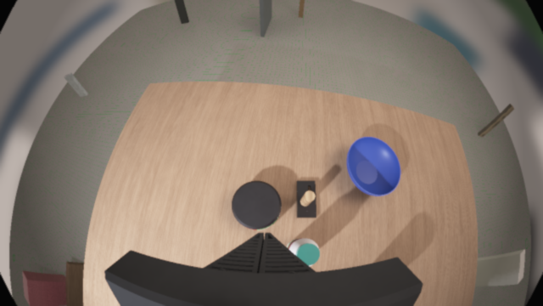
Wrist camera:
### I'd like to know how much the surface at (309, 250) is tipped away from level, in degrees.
around 0°

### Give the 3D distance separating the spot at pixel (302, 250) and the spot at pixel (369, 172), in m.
around 0.238 metres

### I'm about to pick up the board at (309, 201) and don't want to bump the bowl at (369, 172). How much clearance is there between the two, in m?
around 0.066 metres

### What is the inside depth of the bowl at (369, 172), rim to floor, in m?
around 0.041 metres

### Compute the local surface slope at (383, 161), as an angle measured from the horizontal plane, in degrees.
around 40°

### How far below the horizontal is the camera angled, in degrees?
around 63°

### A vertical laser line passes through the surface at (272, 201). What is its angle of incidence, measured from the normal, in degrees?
around 0°

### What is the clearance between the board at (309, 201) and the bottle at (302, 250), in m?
around 0.038 metres

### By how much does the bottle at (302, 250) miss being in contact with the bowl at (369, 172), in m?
around 0.129 metres

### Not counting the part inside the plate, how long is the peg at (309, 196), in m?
around 0.043 metres

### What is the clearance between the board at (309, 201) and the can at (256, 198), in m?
around 0.030 metres

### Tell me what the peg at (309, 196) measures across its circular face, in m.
around 0.018 metres

